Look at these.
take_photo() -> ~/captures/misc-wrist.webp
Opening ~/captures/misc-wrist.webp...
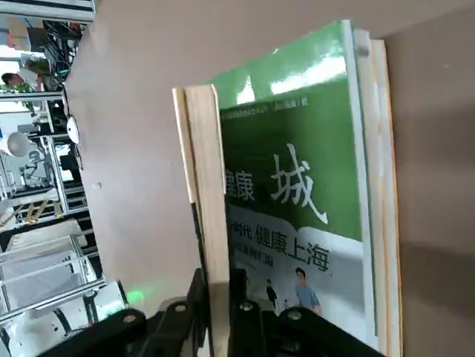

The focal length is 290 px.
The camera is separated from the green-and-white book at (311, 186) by 178 millimetres.
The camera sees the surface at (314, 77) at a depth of 156 millimetres.
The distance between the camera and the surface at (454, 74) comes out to 142 millimetres.
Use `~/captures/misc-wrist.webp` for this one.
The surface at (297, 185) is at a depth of 188 millimetres.
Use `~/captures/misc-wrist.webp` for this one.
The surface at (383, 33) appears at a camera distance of 166 millimetres.
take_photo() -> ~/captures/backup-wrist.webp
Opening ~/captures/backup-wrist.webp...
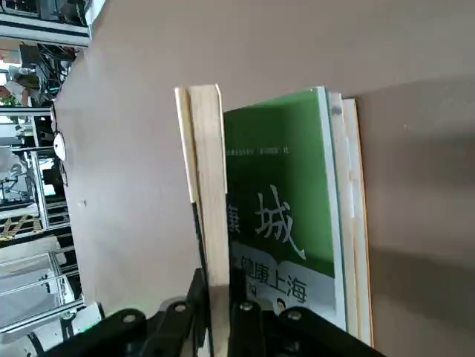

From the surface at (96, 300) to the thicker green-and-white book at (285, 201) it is 1421 millimetres.
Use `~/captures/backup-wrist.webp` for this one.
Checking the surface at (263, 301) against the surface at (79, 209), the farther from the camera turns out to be the surface at (79, 209).
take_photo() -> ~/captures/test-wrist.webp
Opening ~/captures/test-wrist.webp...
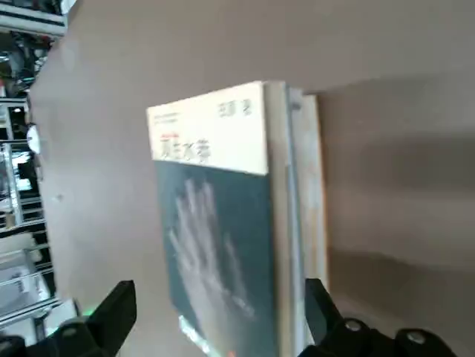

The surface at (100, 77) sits 565 millimetres from the camera.
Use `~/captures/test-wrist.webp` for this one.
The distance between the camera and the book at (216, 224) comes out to 214 millimetres.
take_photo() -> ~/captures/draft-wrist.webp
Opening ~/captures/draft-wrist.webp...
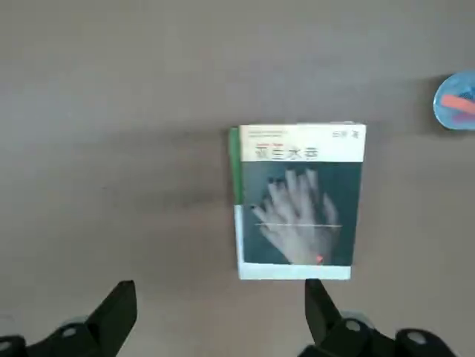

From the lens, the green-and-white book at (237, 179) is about 428 millimetres away.
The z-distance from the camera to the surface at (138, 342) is 557 millimetres.
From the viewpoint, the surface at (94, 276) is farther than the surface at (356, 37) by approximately 122 millimetres.
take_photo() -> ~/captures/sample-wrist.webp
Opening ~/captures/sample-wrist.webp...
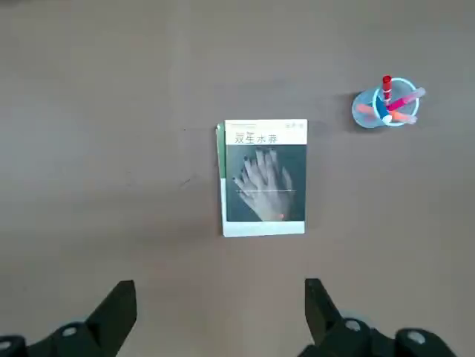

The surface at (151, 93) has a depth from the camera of 622 millimetres.
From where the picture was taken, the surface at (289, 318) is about 683 millimetres away.
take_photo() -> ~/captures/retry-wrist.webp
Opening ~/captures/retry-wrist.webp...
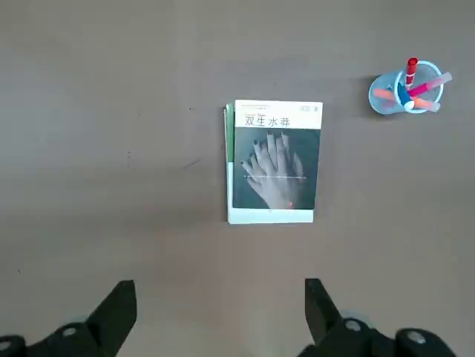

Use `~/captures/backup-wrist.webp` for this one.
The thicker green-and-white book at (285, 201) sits 196 millimetres from the camera.
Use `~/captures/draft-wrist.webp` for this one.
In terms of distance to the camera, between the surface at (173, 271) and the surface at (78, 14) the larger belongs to the surface at (173, 271).
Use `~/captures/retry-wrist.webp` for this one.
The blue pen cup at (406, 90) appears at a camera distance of 532 millimetres.
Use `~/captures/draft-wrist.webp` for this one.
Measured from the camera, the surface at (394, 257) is 482 millimetres away.
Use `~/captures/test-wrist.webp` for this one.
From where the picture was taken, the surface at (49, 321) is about 1118 millimetres away.
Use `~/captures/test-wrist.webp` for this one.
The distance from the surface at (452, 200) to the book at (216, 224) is 146 millimetres.
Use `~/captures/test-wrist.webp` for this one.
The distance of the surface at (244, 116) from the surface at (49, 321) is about 1344 millimetres.
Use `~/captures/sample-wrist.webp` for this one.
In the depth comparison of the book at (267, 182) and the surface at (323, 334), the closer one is the surface at (323, 334).
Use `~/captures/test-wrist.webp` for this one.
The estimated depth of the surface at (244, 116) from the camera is 168 millimetres.
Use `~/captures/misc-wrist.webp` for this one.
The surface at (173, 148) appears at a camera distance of 461 millimetres.
